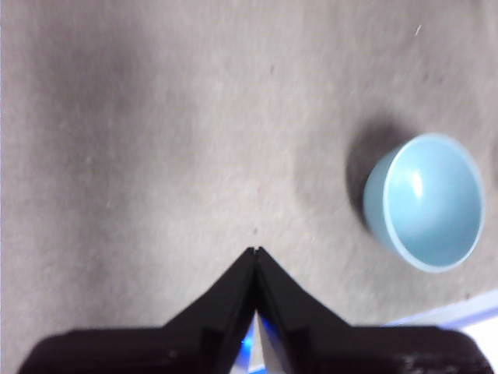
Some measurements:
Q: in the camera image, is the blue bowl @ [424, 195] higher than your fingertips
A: yes
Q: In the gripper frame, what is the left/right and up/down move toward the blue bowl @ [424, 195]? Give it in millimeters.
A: right: 175 millimeters, down: 66 millimeters
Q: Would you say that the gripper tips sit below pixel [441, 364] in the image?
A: no
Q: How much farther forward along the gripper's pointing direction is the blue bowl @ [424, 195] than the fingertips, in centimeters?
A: 23.8 centimeters
